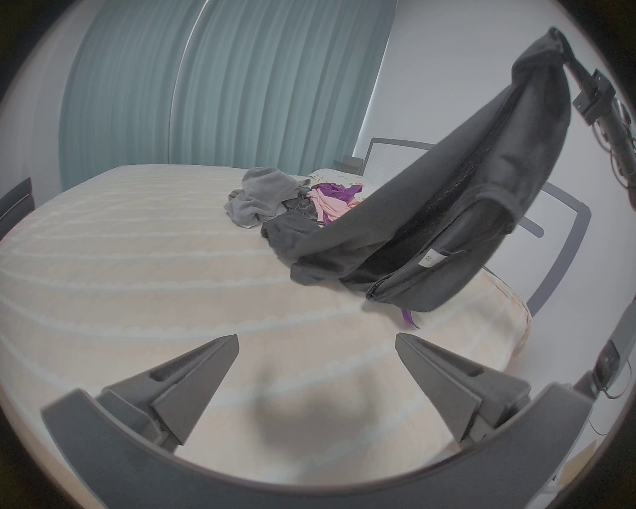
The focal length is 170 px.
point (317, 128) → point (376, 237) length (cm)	163
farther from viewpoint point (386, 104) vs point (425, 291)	point (386, 104)
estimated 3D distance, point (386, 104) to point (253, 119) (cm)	111
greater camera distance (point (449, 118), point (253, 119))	point (253, 119)
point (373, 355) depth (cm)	19
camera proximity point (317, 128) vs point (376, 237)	point (376, 237)
